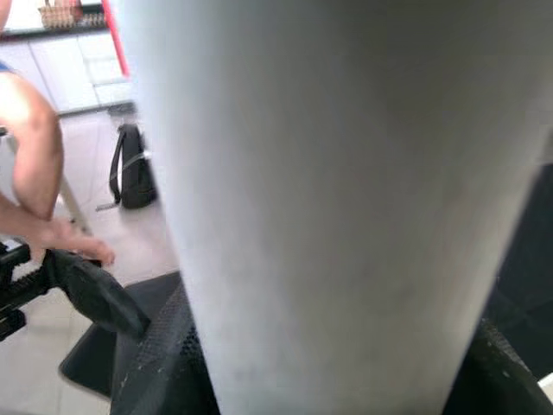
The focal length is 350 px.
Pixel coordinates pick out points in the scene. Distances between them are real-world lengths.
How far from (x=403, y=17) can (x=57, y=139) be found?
101.2 cm

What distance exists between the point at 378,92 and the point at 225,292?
39mm

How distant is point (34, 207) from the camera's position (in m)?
0.86

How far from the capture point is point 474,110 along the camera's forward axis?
4.4 cm

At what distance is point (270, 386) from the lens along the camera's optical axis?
0.06 m

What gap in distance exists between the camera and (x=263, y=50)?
0.140ft

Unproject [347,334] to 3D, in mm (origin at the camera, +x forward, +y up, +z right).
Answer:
(59, -22, 12)

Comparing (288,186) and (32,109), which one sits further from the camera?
(32,109)

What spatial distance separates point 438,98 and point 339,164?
15mm

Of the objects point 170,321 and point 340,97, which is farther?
point 170,321

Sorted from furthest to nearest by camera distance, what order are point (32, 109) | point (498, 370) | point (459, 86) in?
point (32, 109), point (498, 370), point (459, 86)

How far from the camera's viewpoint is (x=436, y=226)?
51 millimetres

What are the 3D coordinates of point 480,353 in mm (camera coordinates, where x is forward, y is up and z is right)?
(66, -28, 38)

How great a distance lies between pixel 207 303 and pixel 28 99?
39.26 inches

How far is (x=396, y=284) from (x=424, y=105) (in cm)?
2.7

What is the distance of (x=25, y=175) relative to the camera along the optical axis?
0.84m

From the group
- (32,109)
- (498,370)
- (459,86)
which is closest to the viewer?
(459,86)

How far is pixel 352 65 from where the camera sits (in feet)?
0.14

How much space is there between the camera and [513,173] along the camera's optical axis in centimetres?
4.9

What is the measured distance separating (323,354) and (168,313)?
3.1cm

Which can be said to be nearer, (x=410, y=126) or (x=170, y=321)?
(x=410, y=126)

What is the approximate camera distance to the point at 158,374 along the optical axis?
0.200ft

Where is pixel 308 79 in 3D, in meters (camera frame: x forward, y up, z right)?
(0.043, 0.015, 0.004)
